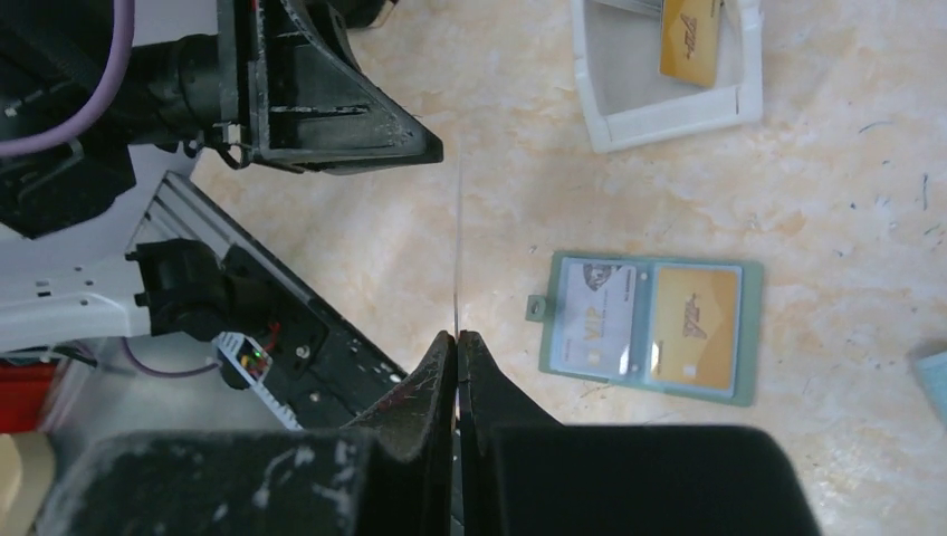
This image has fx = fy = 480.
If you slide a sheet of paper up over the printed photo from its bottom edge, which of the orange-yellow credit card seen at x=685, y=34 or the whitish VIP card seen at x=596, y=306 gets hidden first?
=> The whitish VIP card
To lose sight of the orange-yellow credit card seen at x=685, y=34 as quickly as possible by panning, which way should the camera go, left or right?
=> Left
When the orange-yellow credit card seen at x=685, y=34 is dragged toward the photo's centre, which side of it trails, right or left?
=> Right
